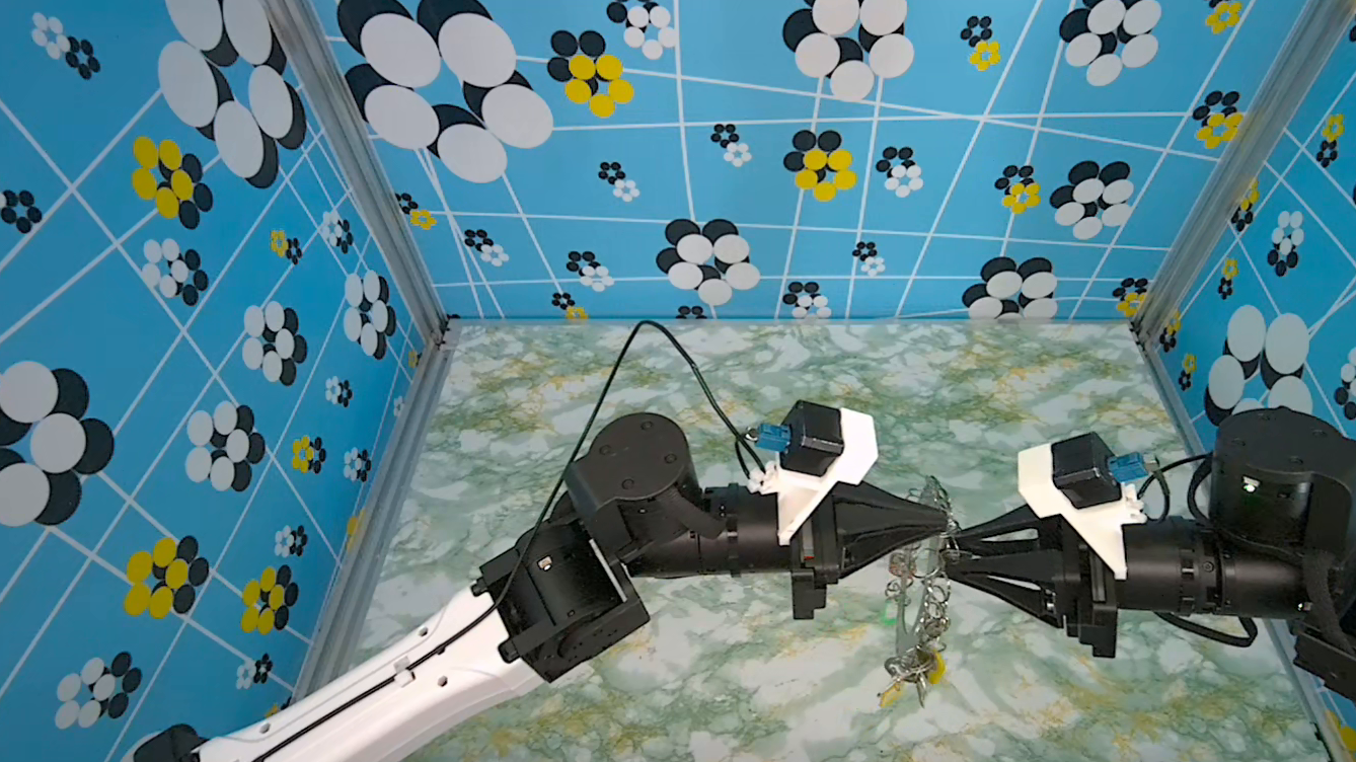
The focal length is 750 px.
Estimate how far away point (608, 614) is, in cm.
44.3
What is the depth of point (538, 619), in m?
0.43
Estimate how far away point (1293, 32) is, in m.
0.89
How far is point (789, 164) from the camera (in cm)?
105.1
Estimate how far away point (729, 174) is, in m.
1.06
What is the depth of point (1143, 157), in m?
1.03
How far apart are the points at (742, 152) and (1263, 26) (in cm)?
64.4
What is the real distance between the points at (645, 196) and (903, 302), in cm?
45.5
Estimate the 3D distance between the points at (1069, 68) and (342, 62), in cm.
90.3
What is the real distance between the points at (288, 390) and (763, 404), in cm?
61.9
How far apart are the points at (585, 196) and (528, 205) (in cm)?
8.8
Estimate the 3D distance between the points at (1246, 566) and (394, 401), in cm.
110.9
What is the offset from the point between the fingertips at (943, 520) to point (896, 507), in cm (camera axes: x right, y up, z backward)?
-3.2, 1.0, 1.2
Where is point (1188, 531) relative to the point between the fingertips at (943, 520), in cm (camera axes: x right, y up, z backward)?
13.6, -0.1, 3.5
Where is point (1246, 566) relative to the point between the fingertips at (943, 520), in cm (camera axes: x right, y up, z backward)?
15.8, -1.7, 5.4
